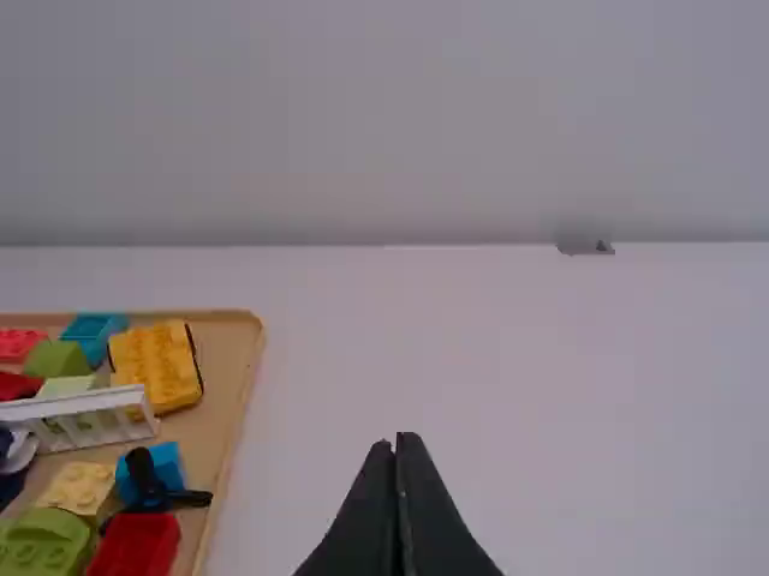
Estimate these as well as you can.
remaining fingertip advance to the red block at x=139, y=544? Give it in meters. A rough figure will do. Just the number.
0.09
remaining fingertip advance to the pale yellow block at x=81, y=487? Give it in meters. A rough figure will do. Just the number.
0.12
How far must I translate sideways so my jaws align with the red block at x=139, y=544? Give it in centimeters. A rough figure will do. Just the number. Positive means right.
-13
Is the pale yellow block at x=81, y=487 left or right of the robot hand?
left
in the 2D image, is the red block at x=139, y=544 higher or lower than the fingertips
lower
